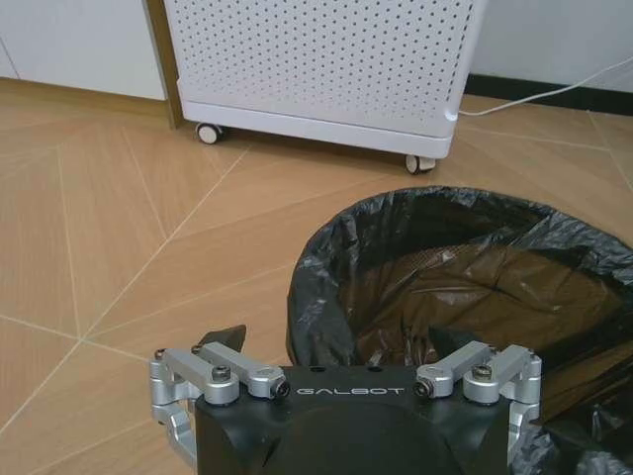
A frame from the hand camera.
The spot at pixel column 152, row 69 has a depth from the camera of 32.2 in.
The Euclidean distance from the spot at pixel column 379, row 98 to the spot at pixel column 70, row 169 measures 24.8 in.
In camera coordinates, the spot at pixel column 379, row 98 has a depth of 27.5 in.
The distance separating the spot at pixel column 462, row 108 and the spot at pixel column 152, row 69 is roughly 31.1 in.
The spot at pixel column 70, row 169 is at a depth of 30.9 in.
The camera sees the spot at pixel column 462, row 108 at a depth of 42.1 in.
